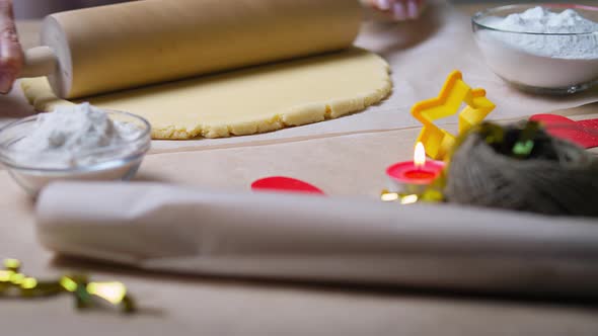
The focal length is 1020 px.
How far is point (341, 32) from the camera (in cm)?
100.1
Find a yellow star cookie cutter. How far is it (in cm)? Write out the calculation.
Pixel: (449, 108)
Edges: (423, 143), (476, 88)
Apparent span = √((476 − 423)² + (143 − 88)²) = 76 px
Physical span ≈ 5.6 cm
Depth = focal length × physical span ÷ apparent span = 1020 × 5.6 ÷ 76 = 75.2 cm
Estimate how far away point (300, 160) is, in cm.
75.8
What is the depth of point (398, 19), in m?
1.077
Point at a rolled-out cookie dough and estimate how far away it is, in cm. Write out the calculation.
Pixel: (246, 97)
Edges: (40, 109), (389, 85)
Apparent span = √((389 − 40)² + (109 − 85)²) = 350 px
Physical span ≈ 30.4 cm
Depth = focal length × physical span ÷ apparent span = 1020 × 30.4 ÷ 350 = 88.6 cm
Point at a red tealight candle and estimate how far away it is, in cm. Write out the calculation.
Pixel: (414, 172)
Edges: (392, 183), (443, 162)
Apparent span = √((443 − 392)² + (183 − 162)²) = 55 px
Physical span ≈ 3.7 cm
Depth = focal length × physical span ÷ apparent span = 1020 × 3.7 ÷ 55 = 68.6 cm
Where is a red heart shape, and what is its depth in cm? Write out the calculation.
Pixel: (285, 185)
Edges: (251, 183), (323, 192)
Apparent span = √((323 − 251)² + (192 − 183)²) = 73 px
Physical span ≈ 5.0 cm
Depth = focal length × physical span ÷ apparent span = 1020 × 5.0 ÷ 73 = 69.9 cm
